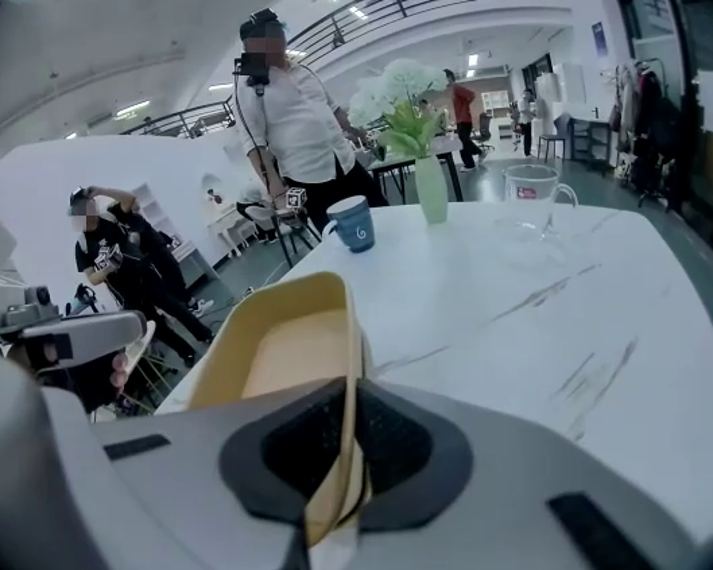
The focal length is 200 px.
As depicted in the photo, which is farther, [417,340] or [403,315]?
[403,315]

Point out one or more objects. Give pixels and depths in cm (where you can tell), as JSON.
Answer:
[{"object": "clear glass cup", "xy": [529, 194]}, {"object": "yellow wall", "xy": [279, 349], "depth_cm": 16.1}]

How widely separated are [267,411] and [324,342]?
0.084 metres

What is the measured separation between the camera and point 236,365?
0.151 metres

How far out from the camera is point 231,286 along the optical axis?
8.076ft

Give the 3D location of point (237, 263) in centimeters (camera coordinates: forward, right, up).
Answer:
(303.9, -193.8, 34.9)

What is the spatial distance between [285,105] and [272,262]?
211.6 cm

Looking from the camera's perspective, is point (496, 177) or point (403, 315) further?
point (496, 177)

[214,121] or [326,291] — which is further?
[214,121]

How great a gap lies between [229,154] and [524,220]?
15.499ft

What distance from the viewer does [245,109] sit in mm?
585

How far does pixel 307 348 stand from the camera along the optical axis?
15.5 centimetres

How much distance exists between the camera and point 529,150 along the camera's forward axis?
8.255 feet

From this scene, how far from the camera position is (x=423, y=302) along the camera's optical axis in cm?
24.0

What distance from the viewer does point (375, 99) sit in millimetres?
205

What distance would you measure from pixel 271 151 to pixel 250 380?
936mm

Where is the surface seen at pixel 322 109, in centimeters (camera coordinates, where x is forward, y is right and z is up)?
(71.2, -14.7, 76.2)

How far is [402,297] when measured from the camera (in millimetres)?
260
